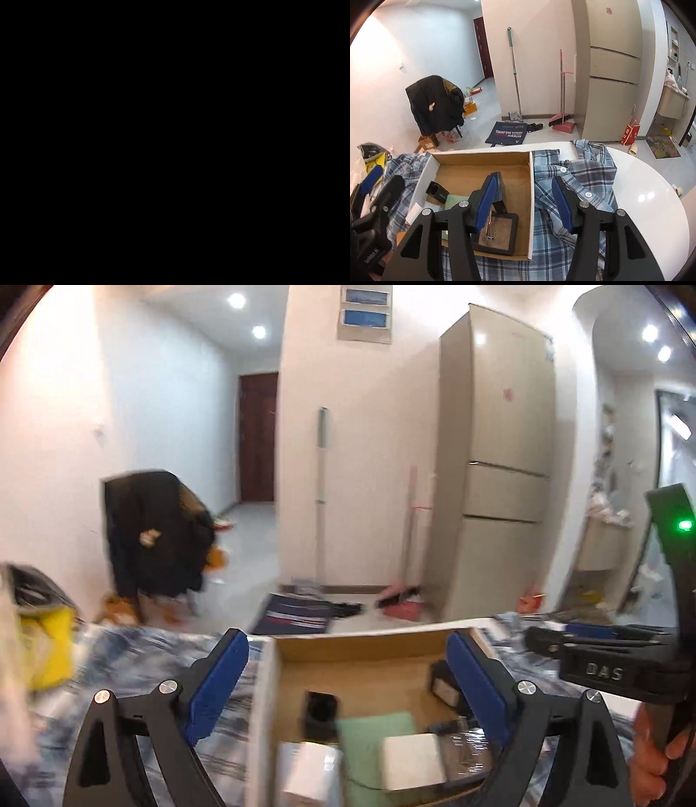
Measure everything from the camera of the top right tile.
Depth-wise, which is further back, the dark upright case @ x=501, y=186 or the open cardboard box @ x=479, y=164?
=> The open cardboard box.
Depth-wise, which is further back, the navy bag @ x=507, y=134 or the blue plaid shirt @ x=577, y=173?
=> The navy bag.
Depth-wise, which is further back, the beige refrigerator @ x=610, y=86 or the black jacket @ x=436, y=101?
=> The black jacket.
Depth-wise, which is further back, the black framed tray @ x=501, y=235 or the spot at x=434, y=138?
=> The spot at x=434, y=138.
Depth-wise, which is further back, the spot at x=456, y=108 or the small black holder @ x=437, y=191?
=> The spot at x=456, y=108.
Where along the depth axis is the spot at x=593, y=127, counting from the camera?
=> 1.175 m.
